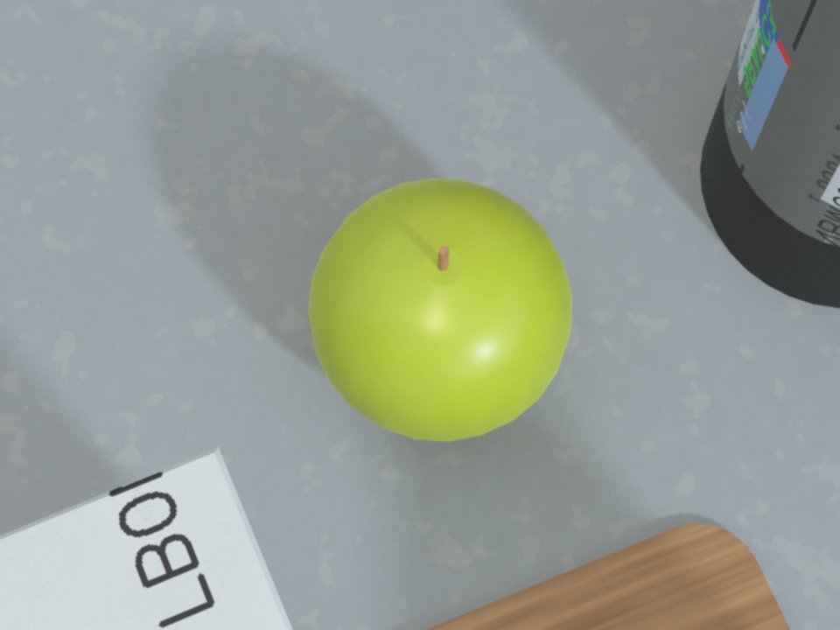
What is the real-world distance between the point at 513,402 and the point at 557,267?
35 mm

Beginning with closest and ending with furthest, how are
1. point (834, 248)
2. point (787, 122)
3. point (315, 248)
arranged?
point (787, 122)
point (834, 248)
point (315, 248)

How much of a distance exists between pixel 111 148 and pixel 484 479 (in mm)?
139

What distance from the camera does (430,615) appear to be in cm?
46.4

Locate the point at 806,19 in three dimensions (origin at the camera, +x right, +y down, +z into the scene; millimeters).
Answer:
(82, -63, 388)

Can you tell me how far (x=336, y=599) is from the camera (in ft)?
1.52

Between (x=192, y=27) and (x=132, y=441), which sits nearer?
(x=132, y=441)

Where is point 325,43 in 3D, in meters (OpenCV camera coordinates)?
(-0.027, -0.077, 0.518)

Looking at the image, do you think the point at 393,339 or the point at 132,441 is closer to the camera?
the point at 393,339

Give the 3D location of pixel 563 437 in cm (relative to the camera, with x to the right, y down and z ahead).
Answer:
(3.7, 3.2, 48.0)

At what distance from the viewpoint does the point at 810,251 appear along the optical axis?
1.522 feet

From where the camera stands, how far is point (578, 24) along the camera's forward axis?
52.1 centimetres

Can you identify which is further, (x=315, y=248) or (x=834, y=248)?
(x=315, y=248)

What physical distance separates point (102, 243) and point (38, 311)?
25 millimetres

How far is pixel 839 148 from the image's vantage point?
412mm

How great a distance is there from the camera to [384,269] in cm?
43.2

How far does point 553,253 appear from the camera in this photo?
0.45 meters

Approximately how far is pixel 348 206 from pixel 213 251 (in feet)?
0.13

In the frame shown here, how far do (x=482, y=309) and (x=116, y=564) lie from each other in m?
0.19

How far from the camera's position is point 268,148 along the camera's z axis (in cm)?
50.7

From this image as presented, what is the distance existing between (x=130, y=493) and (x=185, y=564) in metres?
0.01

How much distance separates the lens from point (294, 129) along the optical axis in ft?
1.67

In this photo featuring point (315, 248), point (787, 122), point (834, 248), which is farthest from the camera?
point (315, 248)
